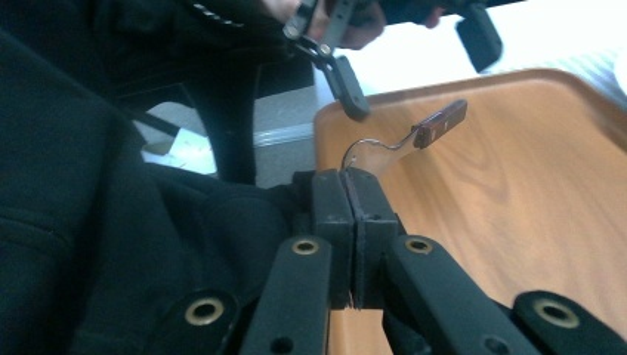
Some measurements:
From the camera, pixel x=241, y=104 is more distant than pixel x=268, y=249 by 218 millimeters.
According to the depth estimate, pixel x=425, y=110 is 335 millimeters from the camera.
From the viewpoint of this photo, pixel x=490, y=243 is 222 millimeters away.
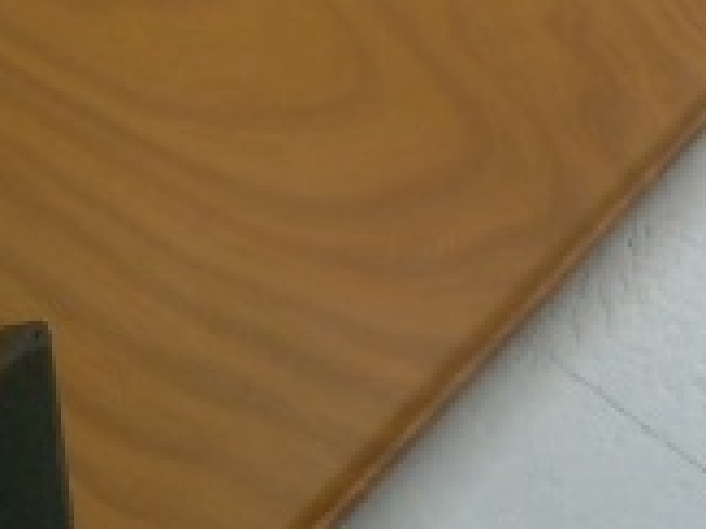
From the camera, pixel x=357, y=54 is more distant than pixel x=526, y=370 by 45 millimeters.
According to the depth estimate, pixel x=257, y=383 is 192 millimeters from the camera.
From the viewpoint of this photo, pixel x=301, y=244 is 207 millimeters away.
